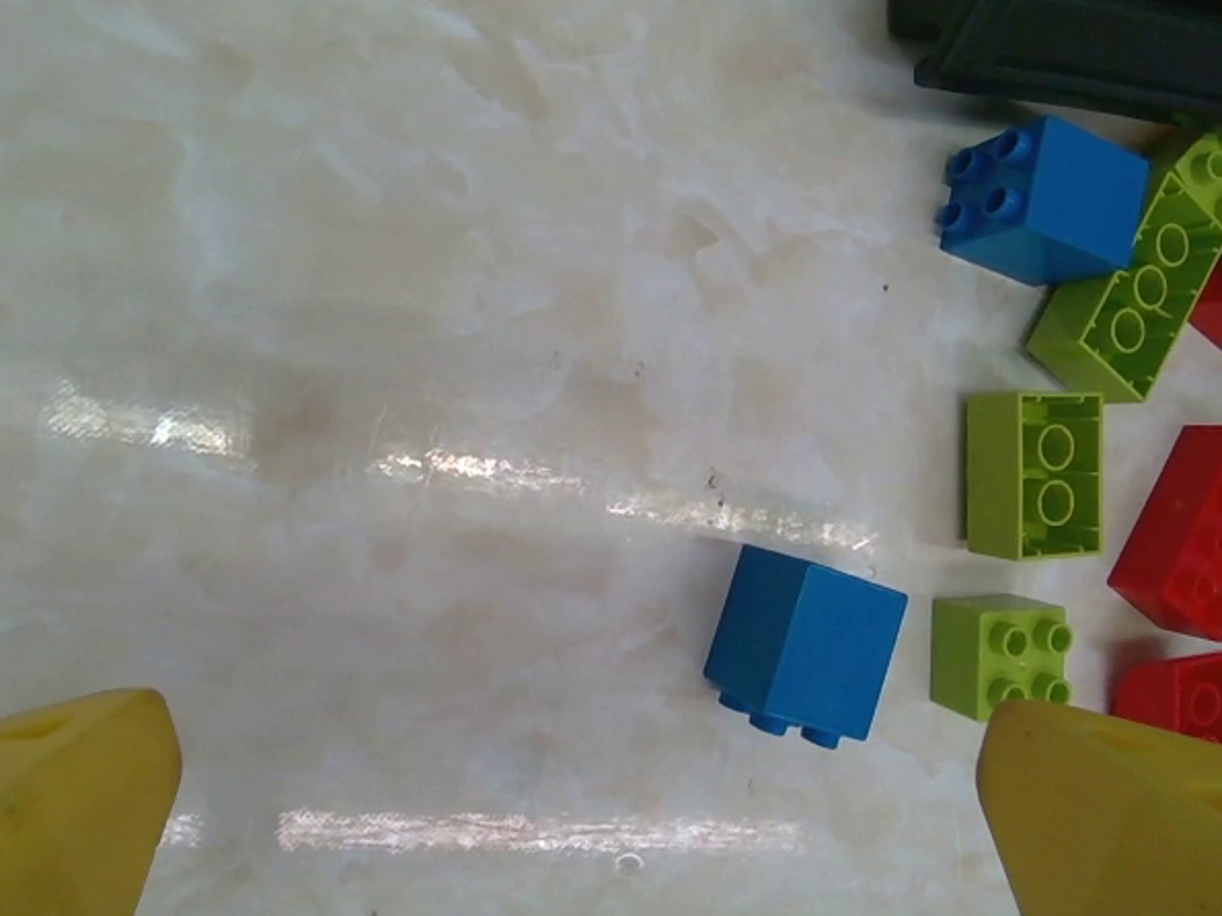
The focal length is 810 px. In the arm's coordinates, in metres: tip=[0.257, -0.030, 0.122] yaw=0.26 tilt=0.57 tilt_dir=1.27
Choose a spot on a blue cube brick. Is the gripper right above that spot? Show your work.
Blue cube brick: at (806, 631)
Where the gripper would land: (429, 590)
Error right in the picture ≈ 0.086 m
Error up in the picture ≈ -0.008 m
Picture right, in the arm's axes = (cos(yaw), sin(yaw)) = (cos(0.26), sin(0.26)) = (0.966, 0.257)
Picture up, in the arm's axes = (-sin(yaw), cos(yaw)) = (-0.257, 0.966)
Move = error right · picture right + error up · picture up = 0.086 · (0.966, 0.257) + (-0.008) · (-0.257, 0.966) = (0.085, 0.014) m
New position = tip + move = (0.257, -0.030) + (0.085, 0.014) = (0.342, -0.016) m
Distance to move = √(0.085² + 0.014²) = 0.086 m
Lined up (within 0.02 m)? 0.086 ≥ 0.02, so no
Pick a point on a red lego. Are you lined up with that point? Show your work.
Red lego: at (1175, 569)
Where the gripper would land: (429, 590)
Error right in the picture ≈ 0.228 m
Error up in the picture ≈ -0.001 m
Picture right, in the arm's axes = (cos(yaw), sin(yaw)) = (cos(0.26), sin(0.26)) = (0.966, 0.257)
Picture up, in the arm's axes = (-sin(yaw), cos(yaw)) = (-0.257, 0.966)
Move = error right · picture right + error up · picture up = 0.228 · (0.966, 0.257) + (-0.001) · (-0.257, 0.966) = (0.221, 0.058) m
New position = tip + move = (0.257, -0.030) + (0.221, 0.058) = (0.478, 0.028) m
Distance to move = √(0.221² + 0.058²) = 0.228 m
Lined up (within 0.02 m)? 0.228 ≥ 0.02, so no
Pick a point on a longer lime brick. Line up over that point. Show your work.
Longer lime brick: at (1034, 440)
Where the gripper would land: (429, 590)
Error right in the picture ≈ 0.166 m
Error up in the picture ≈ 0.039 m
Picture right, in the arm's axes = (cos(yaw), sin(yaw)) = (cos(0.26), sin(0.26)) = (0.966, 0.257)
Picture up, in the arm's axes = (-sin(yaw), cos(yaw)) = (-0.257, 0.966)
Move = error right · picture right + error up · picture up = 0.166 · (0.966, 0.257) + 0.039 · (-0.257, 0.966) = (0.150, 0.080) m
New position = tip + move = (0.257, -0.030) + (0.150, 0.080) = (0.407, 0.050) m
Distance to move = √(0.150² + 0.080²) = 0.170 m
Already lined up (within 0.02 m)? 0.170 ≥ 0.02, so no
